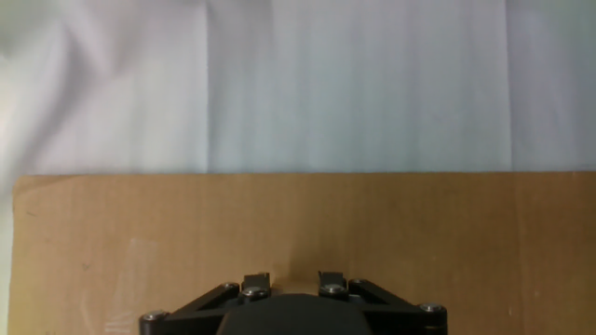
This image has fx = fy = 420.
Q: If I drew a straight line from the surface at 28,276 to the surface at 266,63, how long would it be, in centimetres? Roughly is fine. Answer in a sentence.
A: The Euclidean distance from the surface at 28,276 to the surface at 266,63 measures 22 cm.
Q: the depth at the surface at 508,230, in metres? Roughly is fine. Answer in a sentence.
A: In camera coordinates, the surface at 508,230 has a depth of 0.30 m.
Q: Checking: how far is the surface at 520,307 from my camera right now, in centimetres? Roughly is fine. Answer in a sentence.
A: From the viewpoint of this photo, the surface at 520,307 is 29 cm away.
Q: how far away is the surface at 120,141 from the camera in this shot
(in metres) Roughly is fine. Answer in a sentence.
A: The distance from the camera to the surface at 120,141 is 0.30 m.
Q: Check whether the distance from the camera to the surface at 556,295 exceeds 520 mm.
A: no
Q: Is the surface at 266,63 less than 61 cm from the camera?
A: yes
